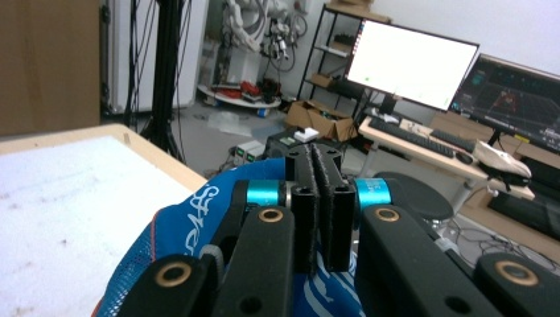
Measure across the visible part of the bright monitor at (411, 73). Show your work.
Actual span ~ 59.9 cm
Edge pixels: (351, 60), (459, 85)
Span in the image = sqrt((459 - 351)**2 + (85 - 60)**2) = 111 px
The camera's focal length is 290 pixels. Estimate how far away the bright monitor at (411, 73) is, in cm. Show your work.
Distance from the camera = focal length * actual span / span in the image = 290 * 59.9 / 111 = 156.5 cm
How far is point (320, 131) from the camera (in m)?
2.731
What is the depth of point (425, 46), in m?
1.529
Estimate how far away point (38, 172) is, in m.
0.575
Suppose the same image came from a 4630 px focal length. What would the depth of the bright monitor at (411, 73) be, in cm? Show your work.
Distance from the camera = focal length * actual span / span in the image = 4630 * 59.9 / 111 = 2498.5 cm
